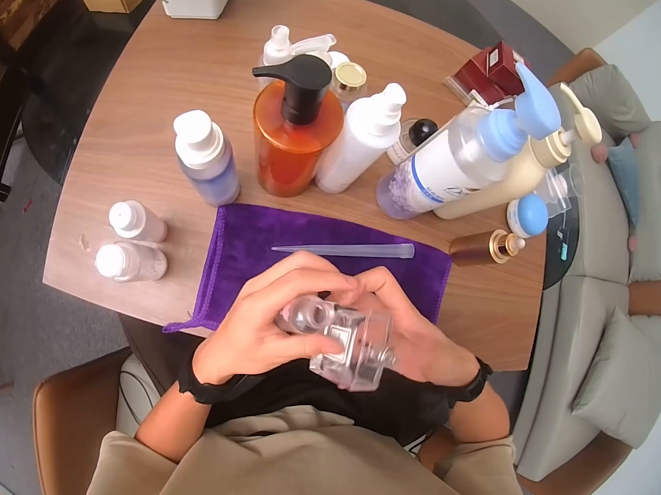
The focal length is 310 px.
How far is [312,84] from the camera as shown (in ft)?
0.529

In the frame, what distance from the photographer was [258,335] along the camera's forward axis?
0.240 m

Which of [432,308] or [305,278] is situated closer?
[305,278]

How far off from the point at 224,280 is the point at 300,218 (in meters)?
0.107

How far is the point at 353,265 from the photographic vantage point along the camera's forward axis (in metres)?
0.348

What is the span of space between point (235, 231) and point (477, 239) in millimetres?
312

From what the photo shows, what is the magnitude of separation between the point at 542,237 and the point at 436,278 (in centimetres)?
25.2

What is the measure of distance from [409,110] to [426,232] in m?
0.171

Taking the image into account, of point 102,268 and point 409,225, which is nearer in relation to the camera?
point 102,268

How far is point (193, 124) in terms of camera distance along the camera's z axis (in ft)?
0.565

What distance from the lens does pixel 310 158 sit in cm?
29.2

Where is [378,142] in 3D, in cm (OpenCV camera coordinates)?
(3.7, -7.7, 21.5)

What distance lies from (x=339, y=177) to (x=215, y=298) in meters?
0.182

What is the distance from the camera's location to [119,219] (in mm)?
205

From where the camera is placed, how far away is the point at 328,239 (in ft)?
1.110

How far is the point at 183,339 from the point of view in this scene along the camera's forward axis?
1.162 ft

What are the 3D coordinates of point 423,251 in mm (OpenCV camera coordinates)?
(115, 5, 367)

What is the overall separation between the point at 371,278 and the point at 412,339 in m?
0.066

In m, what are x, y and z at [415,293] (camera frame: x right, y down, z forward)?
(0.104, 0.056, 0.359)

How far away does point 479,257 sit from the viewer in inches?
15.28

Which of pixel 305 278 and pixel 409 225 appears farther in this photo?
pixel 409 225
